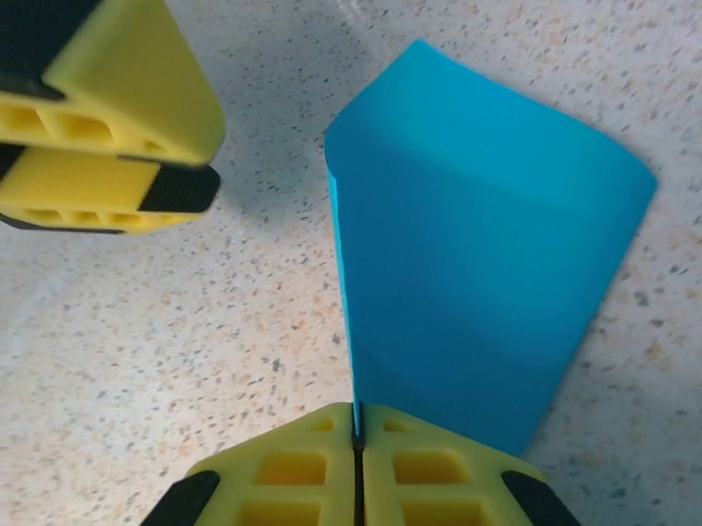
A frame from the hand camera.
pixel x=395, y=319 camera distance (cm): 14.1
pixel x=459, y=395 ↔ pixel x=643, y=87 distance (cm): 12.8
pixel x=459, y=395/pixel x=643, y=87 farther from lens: pixel x=643, y=87
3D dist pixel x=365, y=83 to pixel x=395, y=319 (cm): 13.6
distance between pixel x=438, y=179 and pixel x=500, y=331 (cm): 6.7
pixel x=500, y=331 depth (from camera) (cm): 13.1
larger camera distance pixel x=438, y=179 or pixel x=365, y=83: pixel x=365, y=83
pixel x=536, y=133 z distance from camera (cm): 16.0
